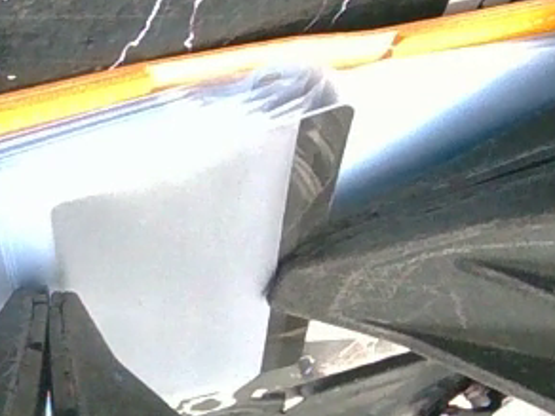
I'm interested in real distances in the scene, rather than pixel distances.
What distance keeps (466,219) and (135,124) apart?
6.7 centimetres

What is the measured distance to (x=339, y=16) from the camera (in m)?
0.143

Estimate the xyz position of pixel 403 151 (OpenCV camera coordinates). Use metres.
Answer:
(0.023, -0.011, 0.171)

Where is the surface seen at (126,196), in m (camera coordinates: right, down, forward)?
(-0.025, -0.002, 0.136)

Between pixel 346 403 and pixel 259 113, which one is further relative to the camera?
pixel 346 403

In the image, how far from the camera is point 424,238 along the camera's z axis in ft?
0.533

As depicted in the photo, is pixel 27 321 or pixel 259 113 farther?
pixel 259 113

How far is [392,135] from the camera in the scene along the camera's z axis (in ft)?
0.543

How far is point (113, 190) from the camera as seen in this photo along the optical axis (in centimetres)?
13.3

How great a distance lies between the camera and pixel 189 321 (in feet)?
0.573

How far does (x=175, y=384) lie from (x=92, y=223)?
0.071 m

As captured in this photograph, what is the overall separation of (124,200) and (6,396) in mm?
53

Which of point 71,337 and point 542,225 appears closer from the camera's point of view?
point 71,337

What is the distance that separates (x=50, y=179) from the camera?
12.4 cm

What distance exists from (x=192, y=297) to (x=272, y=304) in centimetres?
1.7

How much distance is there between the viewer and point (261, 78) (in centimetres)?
13.7

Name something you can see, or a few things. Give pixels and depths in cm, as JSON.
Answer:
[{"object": "whitish card", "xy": [168, 257], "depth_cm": 15.4}]

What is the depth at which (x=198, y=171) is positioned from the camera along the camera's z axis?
140 millimetres
